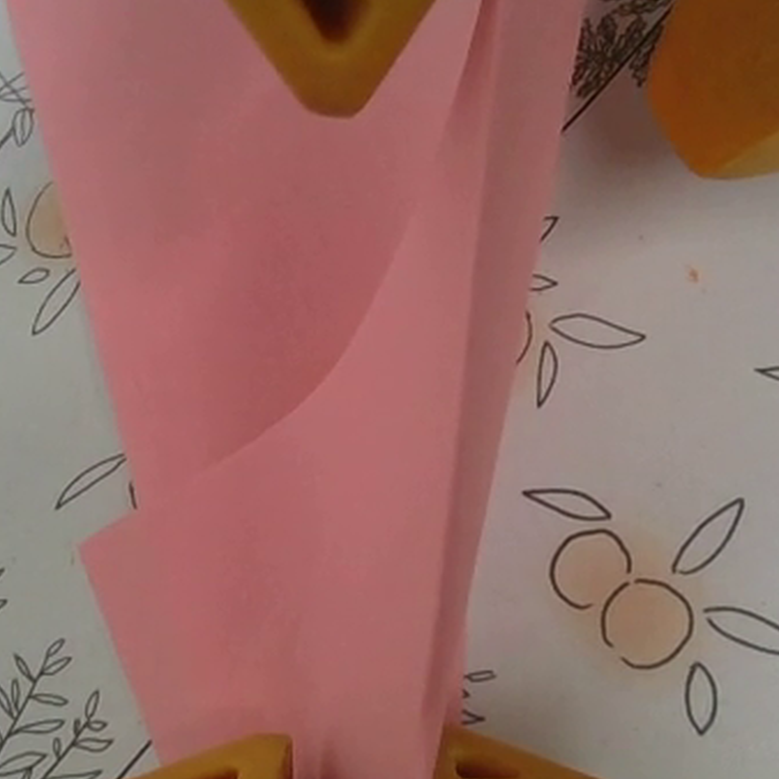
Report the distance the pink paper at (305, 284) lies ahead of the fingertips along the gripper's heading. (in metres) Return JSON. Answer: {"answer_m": 0.040}
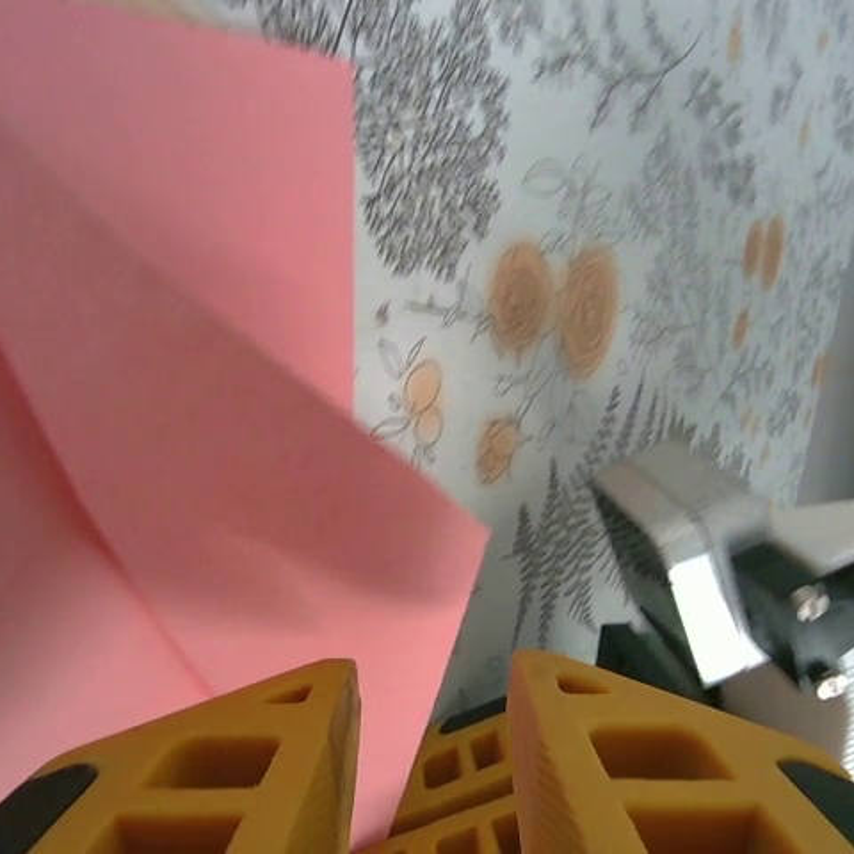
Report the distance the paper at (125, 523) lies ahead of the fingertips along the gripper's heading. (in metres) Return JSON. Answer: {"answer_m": 0.018}
